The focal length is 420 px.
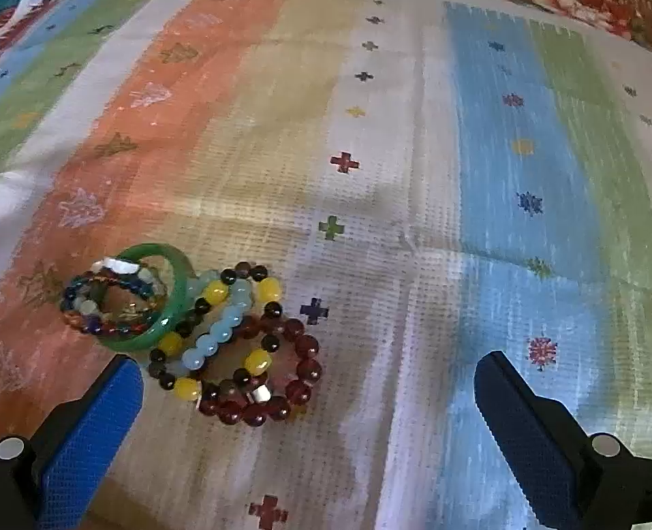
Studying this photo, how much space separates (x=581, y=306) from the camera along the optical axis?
243 millimetres

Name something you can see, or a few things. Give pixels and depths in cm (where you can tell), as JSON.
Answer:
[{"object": "dark red bead bracelet", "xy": [268, 381]}, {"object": "striped woven cloth", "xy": [507, 183], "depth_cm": 29.2}, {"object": "yellow-and-dark bead bracelet", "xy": [213, 340]}, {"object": "green bangle", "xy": [169, 311]}]

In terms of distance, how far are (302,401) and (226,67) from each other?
1.014ft

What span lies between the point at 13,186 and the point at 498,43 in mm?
519

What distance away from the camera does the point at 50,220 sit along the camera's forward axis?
0.27 meters

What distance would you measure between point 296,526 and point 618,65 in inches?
24.09

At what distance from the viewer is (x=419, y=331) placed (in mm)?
234

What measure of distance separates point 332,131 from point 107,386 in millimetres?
265

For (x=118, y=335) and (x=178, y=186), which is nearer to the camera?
(x=118, y=335)

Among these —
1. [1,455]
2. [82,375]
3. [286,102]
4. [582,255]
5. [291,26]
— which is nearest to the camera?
[1,455]

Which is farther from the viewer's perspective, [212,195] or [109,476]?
[212,195]

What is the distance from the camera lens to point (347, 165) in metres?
0.29

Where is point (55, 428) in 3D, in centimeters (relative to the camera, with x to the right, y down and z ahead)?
(-5.8, 3.6, 7.2)

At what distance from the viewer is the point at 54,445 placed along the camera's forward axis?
0.07m

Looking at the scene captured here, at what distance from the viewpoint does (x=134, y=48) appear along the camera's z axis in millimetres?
380

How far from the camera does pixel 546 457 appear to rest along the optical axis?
0.07 meters

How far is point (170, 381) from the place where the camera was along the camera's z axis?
0.670ft

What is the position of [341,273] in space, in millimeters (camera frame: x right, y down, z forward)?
(9, 5, 252)
